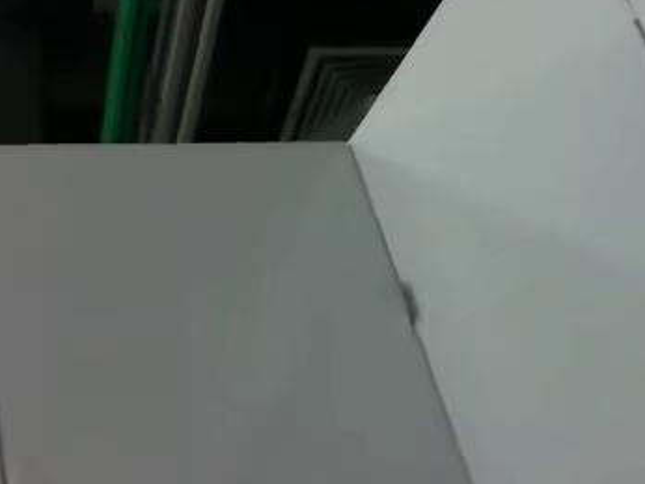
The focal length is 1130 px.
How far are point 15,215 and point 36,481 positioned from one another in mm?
247

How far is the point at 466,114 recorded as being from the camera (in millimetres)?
967

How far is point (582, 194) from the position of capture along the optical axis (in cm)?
81.9

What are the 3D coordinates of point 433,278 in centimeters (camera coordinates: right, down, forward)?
(10.2, 3.3, 103.6)

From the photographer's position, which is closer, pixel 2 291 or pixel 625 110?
pixel 625 110

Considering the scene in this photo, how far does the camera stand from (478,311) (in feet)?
3.16

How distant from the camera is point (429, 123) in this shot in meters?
1.03

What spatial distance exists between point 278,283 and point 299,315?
0.04 m

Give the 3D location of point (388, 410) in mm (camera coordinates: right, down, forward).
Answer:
(60, 154, 1019)

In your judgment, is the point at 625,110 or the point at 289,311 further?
the point at 289,311

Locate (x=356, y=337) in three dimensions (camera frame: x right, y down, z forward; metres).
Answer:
(0.032, 0.089, 1.047)

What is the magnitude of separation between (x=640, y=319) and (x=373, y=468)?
1.042 ft

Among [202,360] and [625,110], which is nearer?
[625,110]

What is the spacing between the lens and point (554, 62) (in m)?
0.84

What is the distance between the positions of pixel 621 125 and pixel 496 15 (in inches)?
7.41

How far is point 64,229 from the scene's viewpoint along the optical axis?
1.02 metres

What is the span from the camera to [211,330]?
1009mm

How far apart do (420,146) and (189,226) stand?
0.743 ft

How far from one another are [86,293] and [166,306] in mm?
68

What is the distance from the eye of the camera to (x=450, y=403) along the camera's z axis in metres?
1.02

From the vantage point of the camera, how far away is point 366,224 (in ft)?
3.70
